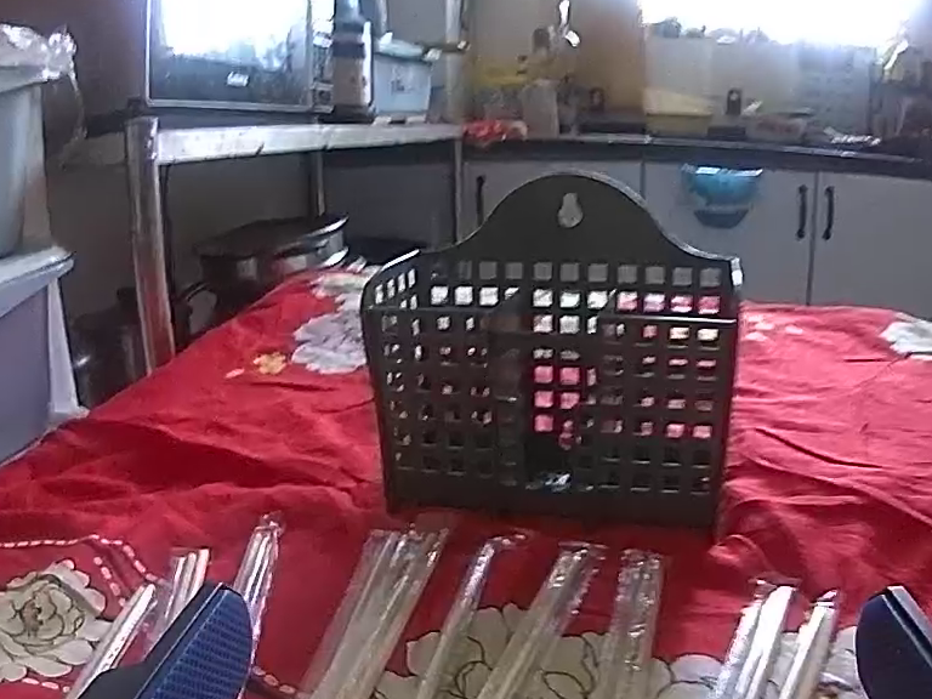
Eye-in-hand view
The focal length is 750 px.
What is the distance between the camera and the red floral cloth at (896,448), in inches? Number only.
16.4
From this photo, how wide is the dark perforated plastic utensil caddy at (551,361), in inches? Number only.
6.8
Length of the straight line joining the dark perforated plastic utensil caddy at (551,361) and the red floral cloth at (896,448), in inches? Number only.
8.9
